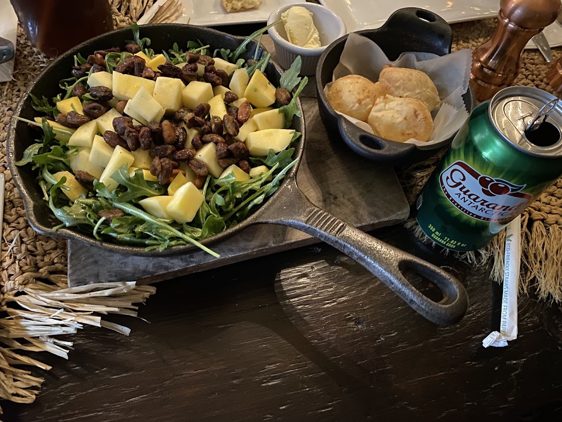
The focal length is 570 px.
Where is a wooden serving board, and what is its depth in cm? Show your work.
Pixel: (315, 179)
Opposite edges: (70, 286), (391, 170)
Size in the image = sqrt((391 - 70)**2 + (286 - 170)**2) = 341 px
True size ~ 28.0 cm
Distance = focal length * true size / size in the image = 570 * 28.0 / 341 = 46.8 cm
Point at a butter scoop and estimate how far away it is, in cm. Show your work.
Pixel: (300, 27)
Opposite edges: (289, 8), (313, 48)
Size in the image = sqrt((313 - 289)**2 + (48 - 8)**2) = 47 px
True size ~ 4.3 cm
Distance = focal length * true size / size in the image = 570 * 4.3 / 47 = 52.1 cm
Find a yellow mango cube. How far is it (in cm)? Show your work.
Pixel: (269, 140)
Opposite edges: (246, 146), (292, 135)
Size in the image = sqrt((292 - 246)**2 + (146 - 135)**2) = 47 px
True size ~ 3.6 cm
Distance = focal length * true size / size in the image = 570 * 3.6 / 47 = 43.7 cm
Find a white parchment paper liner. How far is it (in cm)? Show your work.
Pixel: (428, 64)
Opposite edges: (342, 54), (463, 101)
Size in the image = sqrt((463 - 342)**2 + (101 - 54)**2) = 130 px
True size ~ 11.4 cm
Distance = focal length * true size / size in the image = 570 * 11.4 / 130 = 50.0 cm
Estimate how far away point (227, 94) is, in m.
0.45
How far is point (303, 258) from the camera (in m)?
0.46
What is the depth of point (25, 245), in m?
0.43
